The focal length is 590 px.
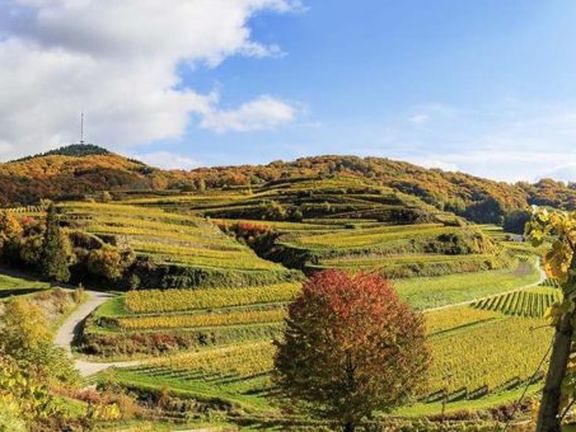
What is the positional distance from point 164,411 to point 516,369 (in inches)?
1060

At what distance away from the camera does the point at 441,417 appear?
32524 millimetres

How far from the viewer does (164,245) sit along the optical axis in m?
76.1

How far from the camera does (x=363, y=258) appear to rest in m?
78.7

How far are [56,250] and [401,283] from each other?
135ft

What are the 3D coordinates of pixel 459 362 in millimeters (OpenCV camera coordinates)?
(13252, 11411, 46803)

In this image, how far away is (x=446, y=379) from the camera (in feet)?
140

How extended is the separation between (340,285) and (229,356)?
26.9 m

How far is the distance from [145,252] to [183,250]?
17.3 ft

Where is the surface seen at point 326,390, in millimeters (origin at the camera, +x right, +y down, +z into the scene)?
(1504, 7009, 23774)

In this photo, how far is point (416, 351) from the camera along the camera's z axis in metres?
25.6

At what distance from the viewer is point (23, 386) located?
15.5m

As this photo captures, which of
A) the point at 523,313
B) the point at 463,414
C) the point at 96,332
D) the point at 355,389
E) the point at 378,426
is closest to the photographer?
the point at 355,389

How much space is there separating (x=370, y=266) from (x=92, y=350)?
38.3 m

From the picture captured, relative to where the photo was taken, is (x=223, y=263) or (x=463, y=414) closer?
(x=463, y=414)

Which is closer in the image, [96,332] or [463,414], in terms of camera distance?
[463,414]

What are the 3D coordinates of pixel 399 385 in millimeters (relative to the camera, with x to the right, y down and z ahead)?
(4539, 6940, 24459)

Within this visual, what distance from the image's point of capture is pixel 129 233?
7861cm

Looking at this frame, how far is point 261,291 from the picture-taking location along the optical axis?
2582 inches

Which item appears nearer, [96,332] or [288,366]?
[288,366]

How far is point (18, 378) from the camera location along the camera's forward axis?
1513 centimetres

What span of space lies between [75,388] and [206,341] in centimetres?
2137

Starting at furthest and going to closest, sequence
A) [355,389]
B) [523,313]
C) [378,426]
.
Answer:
1. [523,313]
2. [378,426]
3. [355,389]
